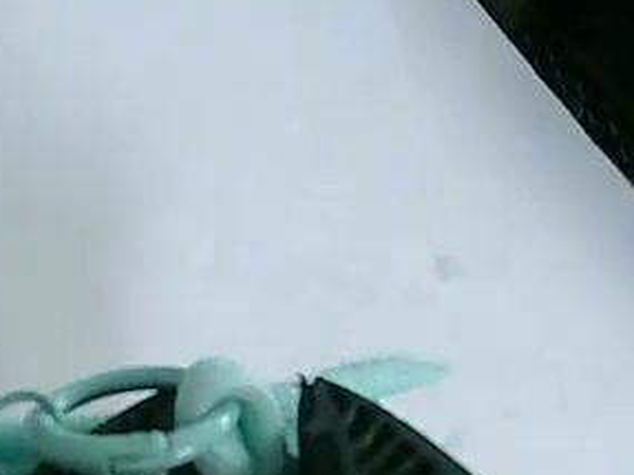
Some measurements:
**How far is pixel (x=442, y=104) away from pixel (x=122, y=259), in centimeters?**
18.6cm

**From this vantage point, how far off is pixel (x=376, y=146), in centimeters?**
46.1cm

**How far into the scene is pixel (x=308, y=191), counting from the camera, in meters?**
0.435m

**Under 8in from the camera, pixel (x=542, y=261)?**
no

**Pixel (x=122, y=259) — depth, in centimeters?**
38.7cm

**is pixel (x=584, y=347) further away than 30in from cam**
no

